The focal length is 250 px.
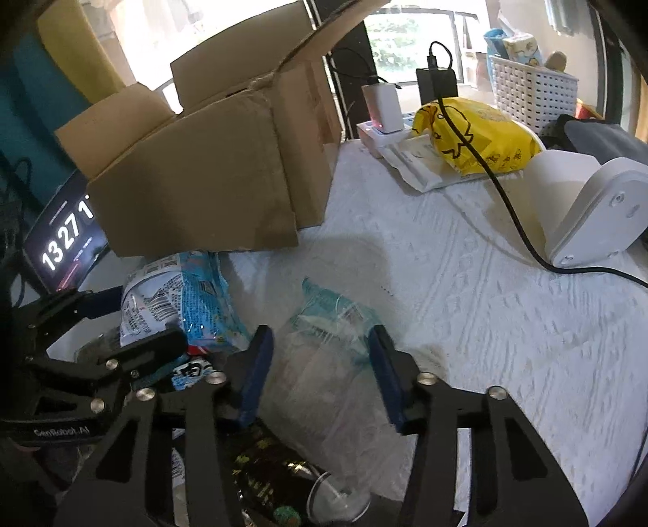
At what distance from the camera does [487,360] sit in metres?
0.108

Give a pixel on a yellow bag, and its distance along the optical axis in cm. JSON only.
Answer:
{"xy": [478, 142], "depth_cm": 13.5}

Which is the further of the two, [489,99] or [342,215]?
[489,99]

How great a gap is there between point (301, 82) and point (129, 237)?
0.761 ft

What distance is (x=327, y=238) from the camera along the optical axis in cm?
20.4

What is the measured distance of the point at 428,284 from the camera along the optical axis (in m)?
0.151

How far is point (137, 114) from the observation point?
0.862ft

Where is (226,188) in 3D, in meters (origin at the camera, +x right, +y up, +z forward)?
(-0.065, 0.053, 0.157)

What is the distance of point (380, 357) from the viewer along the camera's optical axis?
0.099m

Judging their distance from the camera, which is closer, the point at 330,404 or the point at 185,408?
the point at 185,408

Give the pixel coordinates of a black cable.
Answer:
[504, 196]

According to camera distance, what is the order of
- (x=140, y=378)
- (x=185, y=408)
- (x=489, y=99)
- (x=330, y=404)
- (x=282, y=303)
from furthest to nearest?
(x=489, y=99)
(x=282, y=303)
(x=330, y=404)
(x=140, y=378)
(x=185, y=408)

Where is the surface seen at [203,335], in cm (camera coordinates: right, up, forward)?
(-6.4, -3.8, 12.2)

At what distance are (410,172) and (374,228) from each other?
0.070 meters

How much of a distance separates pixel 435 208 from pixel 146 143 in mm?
245

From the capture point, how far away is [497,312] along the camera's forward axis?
0.121 metres

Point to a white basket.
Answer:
(531,93)

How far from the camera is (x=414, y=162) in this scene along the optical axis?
0.210 meters

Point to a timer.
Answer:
(65, 247)

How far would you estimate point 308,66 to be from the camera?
0.191 meters

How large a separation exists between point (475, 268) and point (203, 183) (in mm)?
198
